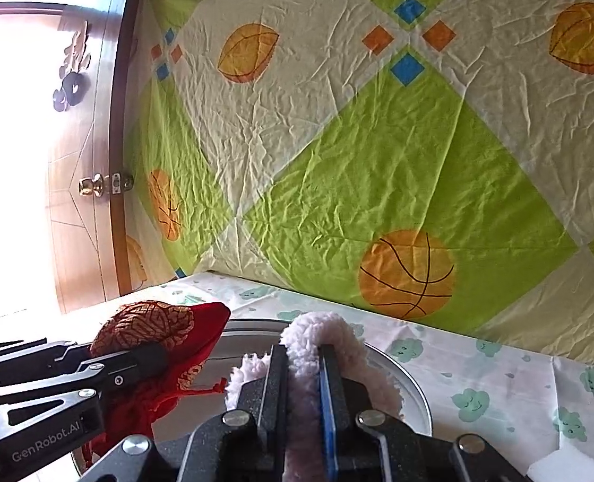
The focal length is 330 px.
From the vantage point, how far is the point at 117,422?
0.12 meters

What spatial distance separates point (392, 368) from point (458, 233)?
0.22m

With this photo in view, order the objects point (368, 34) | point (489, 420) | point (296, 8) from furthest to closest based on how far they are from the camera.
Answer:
point (296, 8)
point (368, 34)
point (489, 420)

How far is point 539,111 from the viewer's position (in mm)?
298

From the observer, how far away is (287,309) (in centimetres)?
52.7

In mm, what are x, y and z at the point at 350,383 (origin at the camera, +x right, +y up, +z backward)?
(17, -45, -95)

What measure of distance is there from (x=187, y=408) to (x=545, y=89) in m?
0.54

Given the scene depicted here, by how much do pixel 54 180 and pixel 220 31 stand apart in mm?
958

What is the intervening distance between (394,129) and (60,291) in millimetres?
1466

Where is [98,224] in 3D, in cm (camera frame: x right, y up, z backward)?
(-56.9, 5.9, -81.4)

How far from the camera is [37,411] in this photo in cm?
8.2

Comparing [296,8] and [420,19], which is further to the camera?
[296,8]

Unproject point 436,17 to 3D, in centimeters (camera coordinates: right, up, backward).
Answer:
(18.9, 31.4, -34.1)

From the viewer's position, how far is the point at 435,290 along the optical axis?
43.0 centimetres

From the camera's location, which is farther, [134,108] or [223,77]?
[134,108]

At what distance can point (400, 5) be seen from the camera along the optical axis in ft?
1.19

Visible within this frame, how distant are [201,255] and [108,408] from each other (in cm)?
58.3

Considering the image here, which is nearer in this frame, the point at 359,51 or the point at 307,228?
the point at 359,51

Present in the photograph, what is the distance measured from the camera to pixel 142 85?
70.6cm

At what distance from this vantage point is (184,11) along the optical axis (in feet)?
1.95

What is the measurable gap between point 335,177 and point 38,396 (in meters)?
0.44

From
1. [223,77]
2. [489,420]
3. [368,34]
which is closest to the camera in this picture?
[489,420]

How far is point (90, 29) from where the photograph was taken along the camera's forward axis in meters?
0.75
